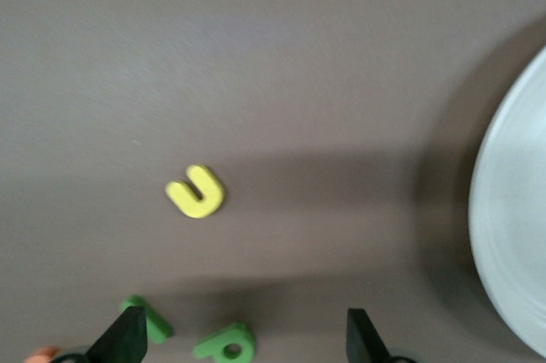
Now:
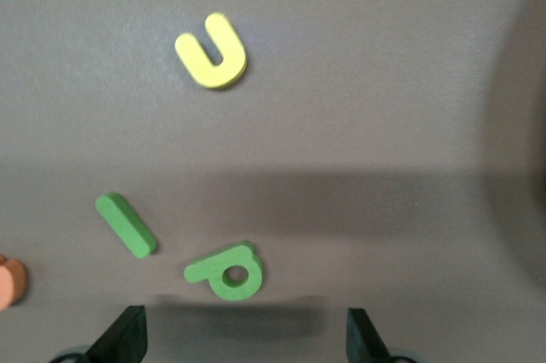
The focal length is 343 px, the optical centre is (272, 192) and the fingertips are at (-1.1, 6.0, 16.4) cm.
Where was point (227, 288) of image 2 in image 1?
[227, 361]
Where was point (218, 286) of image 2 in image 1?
[220, 360]
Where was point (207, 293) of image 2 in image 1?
out of view
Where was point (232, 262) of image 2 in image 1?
[229, 341]
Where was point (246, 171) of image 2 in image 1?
[233, 273]
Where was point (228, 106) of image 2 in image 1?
[213, 227]
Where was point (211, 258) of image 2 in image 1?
[212, 339]
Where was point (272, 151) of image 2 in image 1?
[251, 258]
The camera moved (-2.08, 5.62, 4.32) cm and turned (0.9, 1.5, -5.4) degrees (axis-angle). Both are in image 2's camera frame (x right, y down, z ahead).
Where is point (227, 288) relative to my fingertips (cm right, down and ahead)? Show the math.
In image 1: (227, 361)
Lens distortion: small
With the camera's turn undone = (227, 361) rotated by (-0.9, -1.5, 5.4) degrees = (201, 363)
Shift in y = 363 - 288 = 75 px
Pixels from centre = 363 - 192 = 171 px
Depth = (focal length * move down - pixels from centre * move ahead) / shift = (343 * 5.62 - 171 * 4.32) / 75 = (1927.66 - 738.72) / 75 = 1188.94 / 75 = 15.9 cm
Right of the camera = (x - centre x) * depth / focal length = (227 - 272) * 15.9 / 343 = -2.1 cm
Down from the camera = (y - centre y) * depth / focal length = (288 - 192) * 15.9 / 343 = 4.5 cm
From the fingertips = (right, down, depth) - fingertips = (-2.1, 4.5, 15.9) - (-1.1, 6.0, 16.4) = (-1.0, -1.5, -0.5) cm
If I closed now, would that point be between the fingertips? maybe
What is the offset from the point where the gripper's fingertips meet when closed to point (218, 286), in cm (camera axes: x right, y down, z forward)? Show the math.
In image 1: (220, 360)
Lens distortion: small
With the camera's turn undone = (220, 360) rotated by (-0.9, -1.5, 5.4) degrees = (194, 361)
Shift in y = 361 - 286 = 75 px
Pixels from centre = 361 - 192 = 169 px
Depth = (focal length * move down - pixels from centre * move ahead) / shift = (343 * 5.62 - 169 * 4.32) / 75 = (1927.66 - 730.08) / 75 = 1197.58 / 75 = 16.0 cm
Right of the camera = (x - centre x) * depth / focal length = (218 - 272) * 16.0 / 343 = -2.5 cm
Down from the camera = (y - centre y) * depth / focal length = (286 - 192) * 16.0 / 343 = 4.4 cm
From the fingertips = (right, down, depth) - fingertips = (-2.5, 4.4, 16.0) - (-1.1, 6.0, 16.4) = (-1.4, -1.6, -0.4) cm
If I closed now, would that point be between the fingertips? maybe
